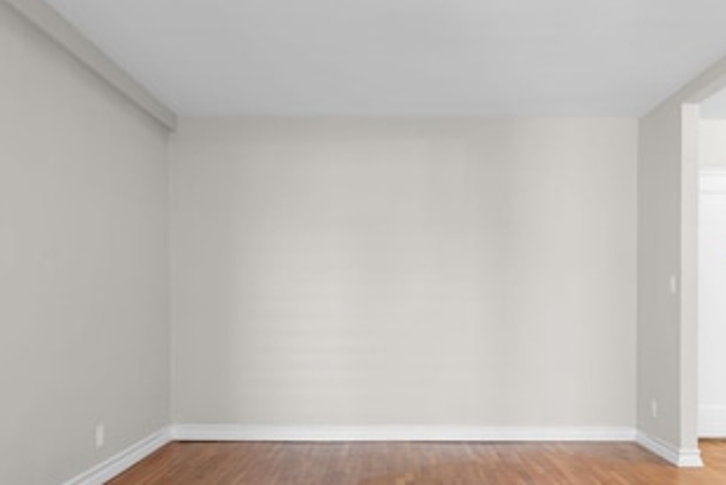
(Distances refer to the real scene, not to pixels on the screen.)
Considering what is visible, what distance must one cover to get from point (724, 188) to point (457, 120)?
235 cm

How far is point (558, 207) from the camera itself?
20.2 ft

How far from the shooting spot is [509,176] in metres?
6.23

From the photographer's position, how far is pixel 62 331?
432cm

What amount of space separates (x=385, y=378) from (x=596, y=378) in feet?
5.93

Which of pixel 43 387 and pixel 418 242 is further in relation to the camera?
pixel 418 242

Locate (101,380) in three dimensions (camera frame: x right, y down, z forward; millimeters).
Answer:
(-1732, 937, 4880)

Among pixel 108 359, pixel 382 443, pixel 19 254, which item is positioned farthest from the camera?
pixel 382 443

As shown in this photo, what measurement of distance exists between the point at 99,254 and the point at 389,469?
247cm

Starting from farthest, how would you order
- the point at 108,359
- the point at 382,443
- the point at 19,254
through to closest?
the point at 382,443 > the point at 108,359 > the point at 19,254

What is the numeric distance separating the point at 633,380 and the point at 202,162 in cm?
415

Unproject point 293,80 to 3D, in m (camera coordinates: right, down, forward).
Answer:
(-0.47, -1.12, 5.33)

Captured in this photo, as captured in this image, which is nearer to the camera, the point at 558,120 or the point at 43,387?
the point at 43,387

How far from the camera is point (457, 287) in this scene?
619cm

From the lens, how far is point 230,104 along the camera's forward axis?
602 cm

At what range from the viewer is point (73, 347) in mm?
4467

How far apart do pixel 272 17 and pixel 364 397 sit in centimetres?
330

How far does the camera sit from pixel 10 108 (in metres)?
3.87

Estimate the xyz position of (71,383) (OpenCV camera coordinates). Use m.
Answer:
(-1.75, 0.86, 4.41)

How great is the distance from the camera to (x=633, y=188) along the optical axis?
20.2 ft

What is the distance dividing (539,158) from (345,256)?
6.12 ft

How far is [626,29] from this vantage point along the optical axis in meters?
4.20

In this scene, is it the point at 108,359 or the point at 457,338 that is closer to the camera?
the point at 108,359
